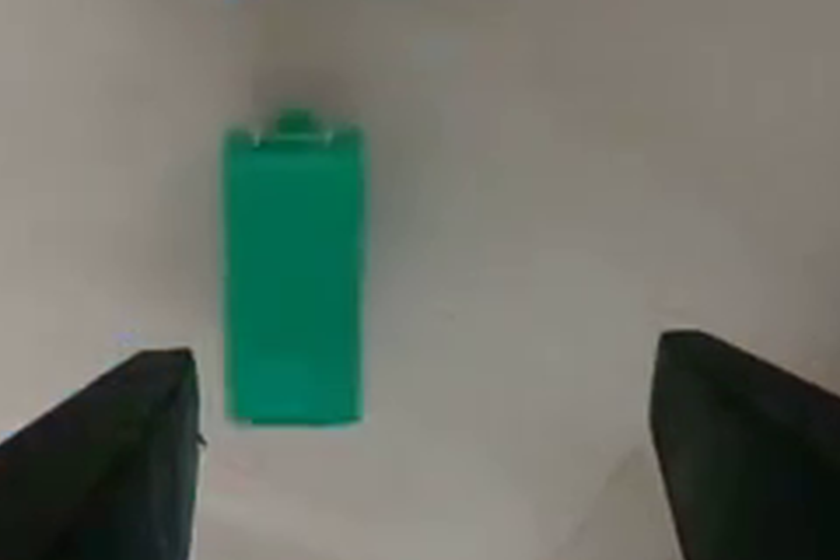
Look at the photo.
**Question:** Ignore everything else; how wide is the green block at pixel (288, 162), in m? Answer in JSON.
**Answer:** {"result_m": 0.016}

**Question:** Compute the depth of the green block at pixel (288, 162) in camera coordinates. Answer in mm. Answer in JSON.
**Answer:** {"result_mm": 137}

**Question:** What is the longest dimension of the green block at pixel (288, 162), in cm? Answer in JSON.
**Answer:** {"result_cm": 4.0}

